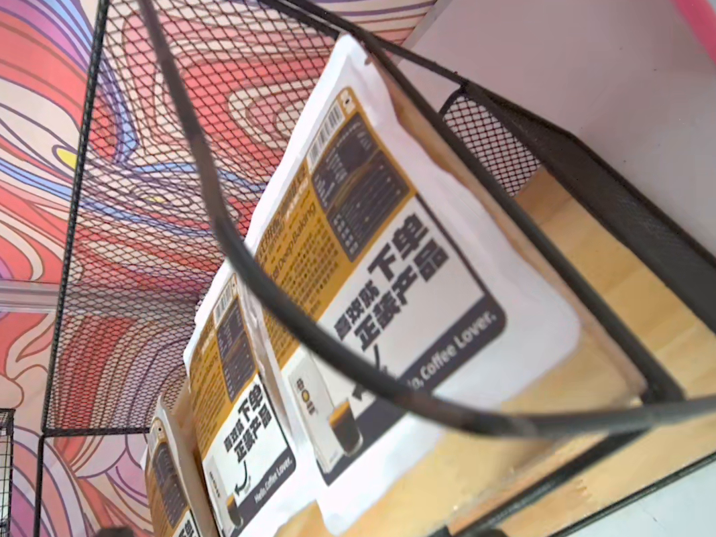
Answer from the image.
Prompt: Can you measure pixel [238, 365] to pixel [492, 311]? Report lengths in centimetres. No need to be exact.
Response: 13 centimetres

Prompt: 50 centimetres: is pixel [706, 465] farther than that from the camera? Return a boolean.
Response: false

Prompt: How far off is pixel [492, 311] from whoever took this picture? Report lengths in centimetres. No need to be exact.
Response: 12 centimetres

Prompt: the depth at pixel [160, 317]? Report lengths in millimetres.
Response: 782 millimetres

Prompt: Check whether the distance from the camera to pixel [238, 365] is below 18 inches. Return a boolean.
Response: true

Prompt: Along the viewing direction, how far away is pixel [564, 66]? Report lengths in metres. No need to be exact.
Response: 0.29 metres

